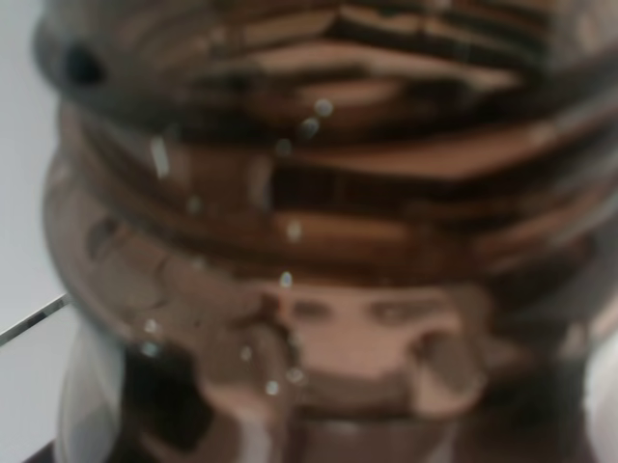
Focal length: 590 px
Question: At what distance from the camera does the spot at pixel column 24, row 312 appear?
Answer: Approximately 0.349 meters.

Question: What is the direct line distance between the spot at pixel column 21, row 290 and the spot at pixel column 24, row 224?
Answer: Roughly 0.039 meters.

Question: How far away from the viewer does the spot at pixel column 21, row 290 sit?
Answer: Somewhere near 0.349 meters.

Question: The spot at pixel column 24, row 224 is how far from the camera?
Answer: About 0.347 meters from the camera.

